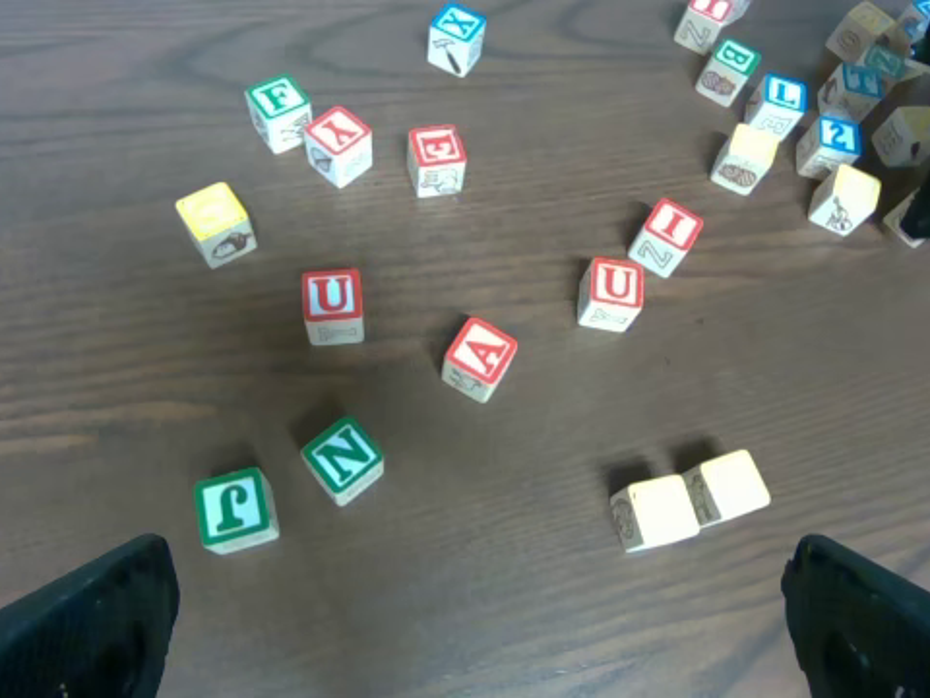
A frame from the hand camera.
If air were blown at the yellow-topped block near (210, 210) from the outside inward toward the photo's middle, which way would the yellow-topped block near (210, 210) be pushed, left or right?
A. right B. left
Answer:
A
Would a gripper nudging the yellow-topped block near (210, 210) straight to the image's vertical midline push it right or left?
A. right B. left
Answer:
A
